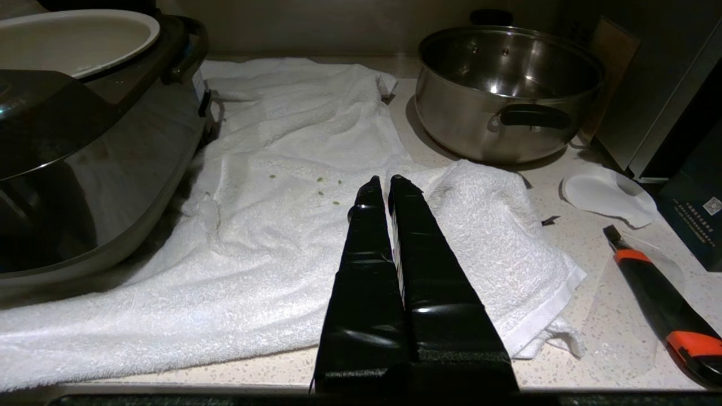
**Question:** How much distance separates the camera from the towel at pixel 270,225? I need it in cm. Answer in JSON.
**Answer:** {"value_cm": 40.3}

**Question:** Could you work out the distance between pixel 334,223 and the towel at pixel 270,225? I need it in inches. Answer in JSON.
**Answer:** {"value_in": 2.8}

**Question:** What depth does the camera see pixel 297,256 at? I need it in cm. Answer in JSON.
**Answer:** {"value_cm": 37.6}

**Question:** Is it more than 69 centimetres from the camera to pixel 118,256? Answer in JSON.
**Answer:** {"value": false}

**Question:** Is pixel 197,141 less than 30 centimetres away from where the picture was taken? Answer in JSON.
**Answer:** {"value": false}

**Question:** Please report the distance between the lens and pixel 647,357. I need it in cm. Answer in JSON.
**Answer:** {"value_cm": 31.3}

